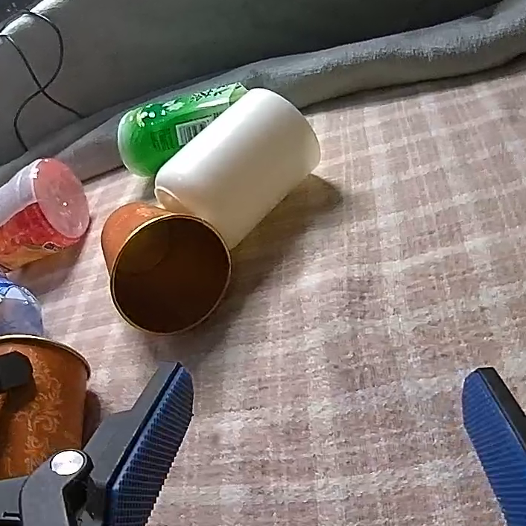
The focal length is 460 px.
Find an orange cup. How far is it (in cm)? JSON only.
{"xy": [28, 422], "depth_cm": 18.9}
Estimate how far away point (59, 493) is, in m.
0.062
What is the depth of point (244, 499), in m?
0.187
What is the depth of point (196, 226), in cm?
26.4
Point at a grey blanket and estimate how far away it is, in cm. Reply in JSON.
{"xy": [475, 42], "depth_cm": 34.8}
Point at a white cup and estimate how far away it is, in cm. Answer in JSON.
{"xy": [260, 147], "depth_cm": 28.2}
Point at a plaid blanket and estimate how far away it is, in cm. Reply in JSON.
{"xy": [467, 224], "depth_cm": 26.1}
